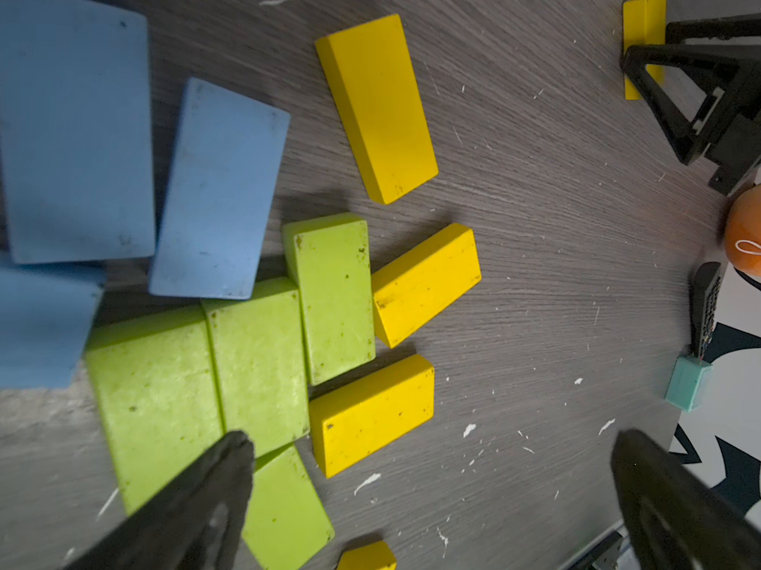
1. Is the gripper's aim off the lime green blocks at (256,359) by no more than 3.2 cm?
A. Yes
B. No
B.
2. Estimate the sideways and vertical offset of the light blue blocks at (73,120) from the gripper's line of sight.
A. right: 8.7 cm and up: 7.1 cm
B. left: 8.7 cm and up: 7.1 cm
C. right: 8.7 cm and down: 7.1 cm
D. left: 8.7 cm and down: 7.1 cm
B.
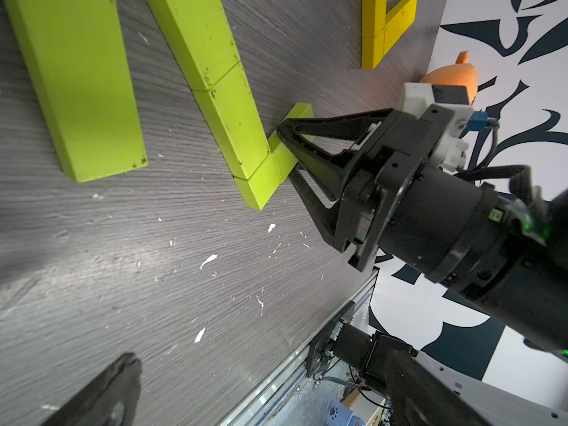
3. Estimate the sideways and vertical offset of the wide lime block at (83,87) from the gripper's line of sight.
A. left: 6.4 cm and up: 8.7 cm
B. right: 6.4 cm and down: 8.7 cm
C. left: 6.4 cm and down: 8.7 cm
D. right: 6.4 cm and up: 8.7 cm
A.
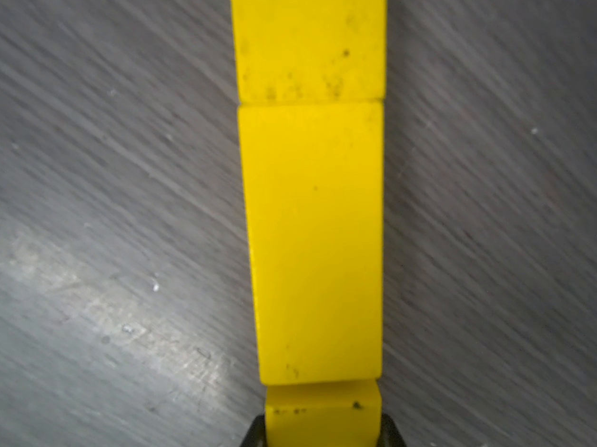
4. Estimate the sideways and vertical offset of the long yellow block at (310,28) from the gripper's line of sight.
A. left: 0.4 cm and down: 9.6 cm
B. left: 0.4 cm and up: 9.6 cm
B.
